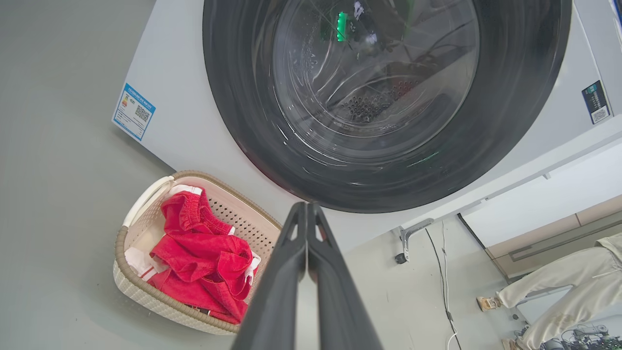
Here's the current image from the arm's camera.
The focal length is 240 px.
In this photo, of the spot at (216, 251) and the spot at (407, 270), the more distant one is the spot at (407, 270).
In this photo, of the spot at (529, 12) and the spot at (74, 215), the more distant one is the spot at (74, 215).
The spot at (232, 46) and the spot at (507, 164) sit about 45.9 cm from each other.
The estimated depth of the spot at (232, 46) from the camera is 32.8 cm.
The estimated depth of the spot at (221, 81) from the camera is 35.3 cm.
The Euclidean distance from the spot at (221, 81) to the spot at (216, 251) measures 27.9 cm.
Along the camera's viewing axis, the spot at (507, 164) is 37.2 cm out.
